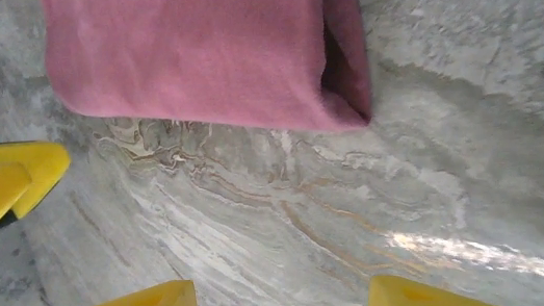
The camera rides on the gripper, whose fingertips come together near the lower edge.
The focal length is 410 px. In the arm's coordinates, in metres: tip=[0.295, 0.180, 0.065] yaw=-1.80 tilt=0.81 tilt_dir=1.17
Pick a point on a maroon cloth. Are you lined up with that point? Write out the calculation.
Maroon cloth: at (189, 2)
Going straight down, the gripper lands at: (399, 218)
Gap right in the image ≈ -0.082 m
Gap up in the image ≈ 0.066 m
Image right, in the arm's axes = (cos(yaw), sin(yaw)) = (cos(-1.80), sin(-1.80)) = (-0.227, -0.974)
Image up, in the arm's axes = (-sin(yaw), cos(yaw)) = (0.974, -0.227)
Move = gap right * image right + gap up * image up = -0.082 * (-0.227, -0.974) + 0.066 * (0.974, -0.227) = (0.083, 0.065) m
Target = tip + move = (0.295, 0.180) + (0.083, 0.065) = (0.378, 0.245) m
Length of the move = sqrt(0.083^2 + 0.065^2) = 0.105 m
Lined up (within 0.02 m)? 0.105 >= 0.02, so no
